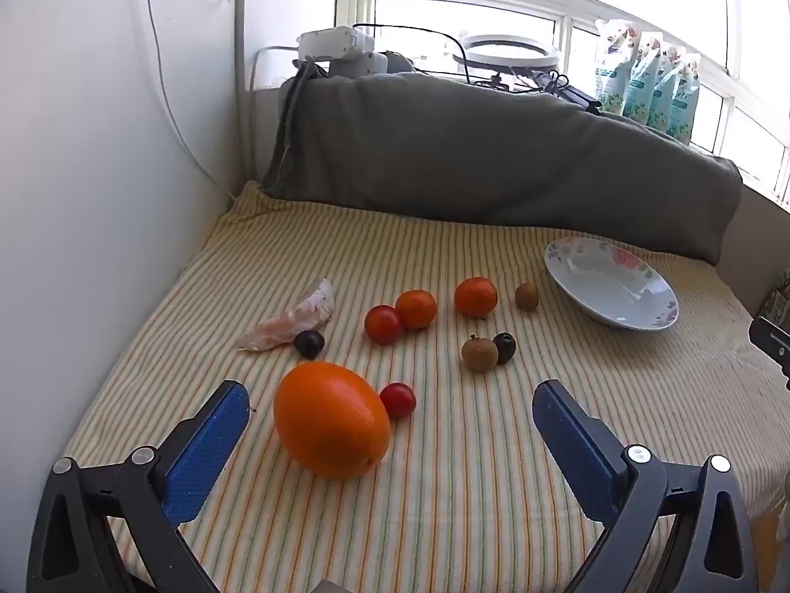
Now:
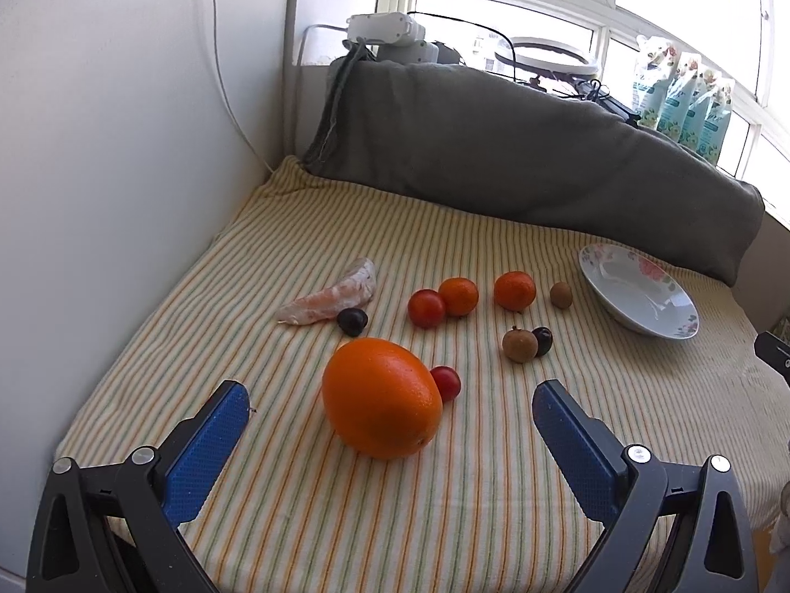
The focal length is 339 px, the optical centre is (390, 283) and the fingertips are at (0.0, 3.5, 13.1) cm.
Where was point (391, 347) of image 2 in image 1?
[333, 369]
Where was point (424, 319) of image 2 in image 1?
[380, 336]
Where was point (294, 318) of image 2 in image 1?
[254, 345]
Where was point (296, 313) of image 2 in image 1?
[254, 340]
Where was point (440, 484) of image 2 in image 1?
[396, 501]
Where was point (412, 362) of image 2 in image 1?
[354, 382]
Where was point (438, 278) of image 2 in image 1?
[397, 292]
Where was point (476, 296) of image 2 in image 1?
[435, 307]
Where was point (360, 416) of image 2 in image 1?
[308, 438]
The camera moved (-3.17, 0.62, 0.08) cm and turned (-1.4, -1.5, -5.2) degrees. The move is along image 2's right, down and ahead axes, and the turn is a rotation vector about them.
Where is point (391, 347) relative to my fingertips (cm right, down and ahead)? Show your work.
In image 1: (333, 369)
Lens distortion: small
Corrected for the turn = (333, 369) rotated by (1.4, 1.5, 5.2) degrees = (335, 355)
Disparity in x = 335 - 391 = -56 px
Pixels from centre = 335 - 390 = -55 px
Depth = (focal length * move right - pixels from centre * move ahead) / disparity = (339 * (-3.17) - (-55) * 0.08) / (-56) = (-1074.63 - (-4.4)) / (-56) = -1070.23 / (-56) = 19.1 cm
Right of the camera = (x - centre x) * depth / focal length = (391 - 390) * 19.1 / 339 = 0.1 cm
Down from the camera = (y - centre y) * depth / focal length = (347 - 283) * 19.1 / 339 = 3.6 cm
From the fingertips = (right, down, depth) - fingertips = (0.1, 3.6, 19.1) - (0.0, 3.5, 13.1) = (0.1, 0.1, 6.0) cm
Between the fingers? no
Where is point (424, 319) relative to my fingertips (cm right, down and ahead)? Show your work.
In image 1: (380, 336)
Lens distortion: small
Corrected for the turn = (380, 336) rotated by (1.4, 1.5, 5.2) degrees = (385, 327)
Disparity in x = 385 - 424 = -39 px
Pixels from centre = 385 - 390 = -5 px
Depth = (focal length * move right - pixels from centre * move ahead) / disparity = (339 * (-3.17) - (-5) * 0.08) / (-39) = (-1074.63 - (-0.4)) / (-39) = -1074.23 / (-39) = 27.5 cm
Right of the camera = (x - centre x) * depth / focal length = (424 - 390) * 27.5 / 339 = 2.8 cm
Down from the camera = (y - centre y) * depth / focal length = (319 - 283) * 27.5 / 339 = 2.9 cm
From the fingertips = (right, down, depth) - fingertips = (2.8, 2.9, 27.5) - (0.0, 3.5, 13.1) = (2.8, -0.6, 14.4) cm
Between the fingers? no
